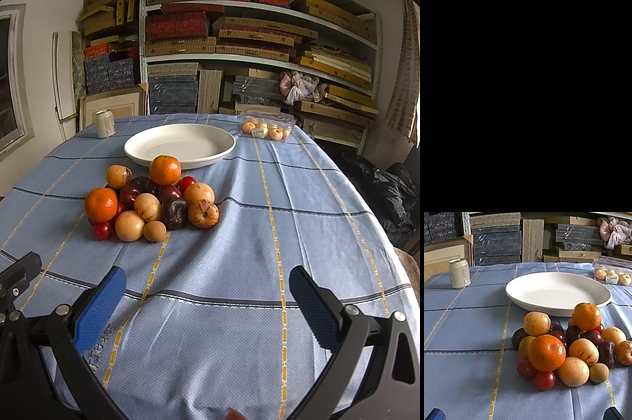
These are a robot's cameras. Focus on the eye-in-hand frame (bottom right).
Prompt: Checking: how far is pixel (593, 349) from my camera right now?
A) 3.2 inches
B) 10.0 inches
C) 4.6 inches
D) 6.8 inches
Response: B) 10.0 inches

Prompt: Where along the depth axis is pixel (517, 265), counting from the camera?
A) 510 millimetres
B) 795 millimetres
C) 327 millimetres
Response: B) 795 millimetres

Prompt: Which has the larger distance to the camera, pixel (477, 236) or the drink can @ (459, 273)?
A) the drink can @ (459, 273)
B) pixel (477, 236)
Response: B) pixel (477, 236)

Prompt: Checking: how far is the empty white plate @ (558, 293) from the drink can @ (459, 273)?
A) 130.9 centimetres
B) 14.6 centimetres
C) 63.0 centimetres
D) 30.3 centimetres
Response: D) 30.3 centimetres

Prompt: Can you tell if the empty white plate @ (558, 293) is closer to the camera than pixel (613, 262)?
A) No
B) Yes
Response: B) Yes

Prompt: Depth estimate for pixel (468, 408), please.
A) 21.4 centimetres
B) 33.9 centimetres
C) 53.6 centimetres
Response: A) 21.4 centimetres

